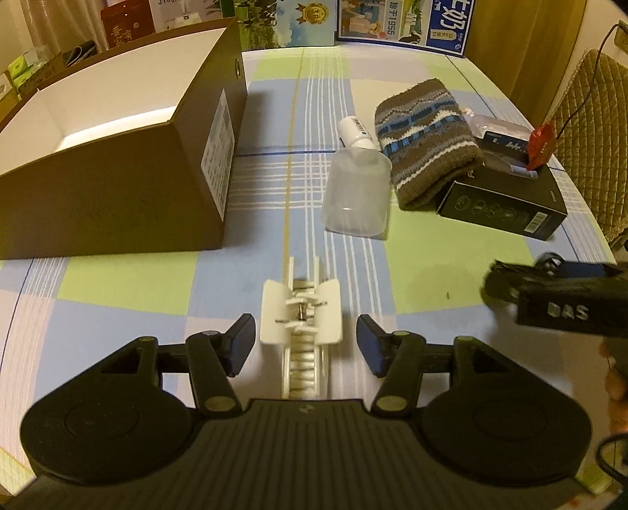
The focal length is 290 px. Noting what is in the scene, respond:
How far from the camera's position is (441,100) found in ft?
0.783

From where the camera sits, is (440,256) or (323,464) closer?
(323,464)

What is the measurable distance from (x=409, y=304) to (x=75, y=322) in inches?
10.54

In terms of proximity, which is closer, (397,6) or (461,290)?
(461,290)

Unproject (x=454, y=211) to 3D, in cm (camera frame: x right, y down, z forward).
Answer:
(12.8, -3.1, 22.9)

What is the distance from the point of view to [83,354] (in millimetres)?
167

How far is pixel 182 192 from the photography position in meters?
0.166

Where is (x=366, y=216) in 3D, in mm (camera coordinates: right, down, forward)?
(46, -24, 221)

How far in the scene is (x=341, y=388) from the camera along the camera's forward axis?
0.163 meters

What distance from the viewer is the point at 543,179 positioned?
208 mm

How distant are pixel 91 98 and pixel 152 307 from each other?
0.349 m

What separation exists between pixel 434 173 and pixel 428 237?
5.3cm

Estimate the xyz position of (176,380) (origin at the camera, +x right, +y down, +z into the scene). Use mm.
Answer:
(-85, 87, 163)

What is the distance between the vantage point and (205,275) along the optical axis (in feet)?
0.687

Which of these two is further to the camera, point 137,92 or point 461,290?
point 137,92

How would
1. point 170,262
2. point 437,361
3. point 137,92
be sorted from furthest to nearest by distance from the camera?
1. point 137,92
2. point 170,262
3. point 437,361

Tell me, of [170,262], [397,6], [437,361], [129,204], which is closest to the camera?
[437,361]

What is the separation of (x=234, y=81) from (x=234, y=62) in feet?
0.072

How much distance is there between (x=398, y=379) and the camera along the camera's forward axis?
2.76 inches

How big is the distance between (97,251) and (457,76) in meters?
0.588

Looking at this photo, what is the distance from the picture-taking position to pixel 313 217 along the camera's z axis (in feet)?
0.786

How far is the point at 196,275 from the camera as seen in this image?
209 mm

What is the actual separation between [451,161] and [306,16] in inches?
16.74
